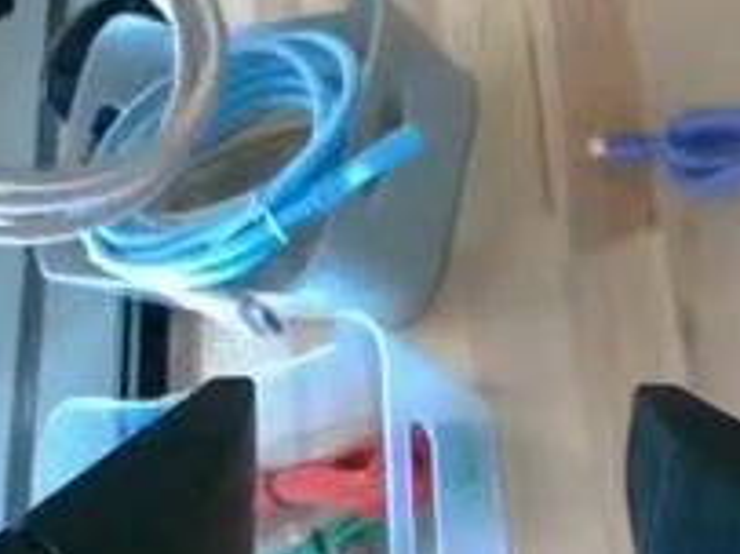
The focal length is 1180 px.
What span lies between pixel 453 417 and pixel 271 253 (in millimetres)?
95

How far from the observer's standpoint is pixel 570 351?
1.517 ft

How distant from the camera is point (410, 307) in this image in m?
0.501

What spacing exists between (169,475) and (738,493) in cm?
3.9

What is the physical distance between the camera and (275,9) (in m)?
0.643

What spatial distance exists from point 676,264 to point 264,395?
0.679 feet

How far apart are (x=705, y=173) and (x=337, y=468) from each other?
19.0 cm

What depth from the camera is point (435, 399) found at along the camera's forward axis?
0.451 m

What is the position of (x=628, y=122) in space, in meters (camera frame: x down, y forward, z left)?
(-0.063, 0.476, -0.103)

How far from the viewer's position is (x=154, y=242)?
0.456 metres

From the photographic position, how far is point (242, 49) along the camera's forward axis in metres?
0.516

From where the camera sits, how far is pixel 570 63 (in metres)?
0.504

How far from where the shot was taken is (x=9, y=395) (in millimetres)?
2199

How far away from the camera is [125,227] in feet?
1.521

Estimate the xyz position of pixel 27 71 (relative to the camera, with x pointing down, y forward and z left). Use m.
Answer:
(-0.452, 2.561, 0.753)

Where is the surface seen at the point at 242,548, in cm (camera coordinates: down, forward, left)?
(2.2, 9.7, 1.1)
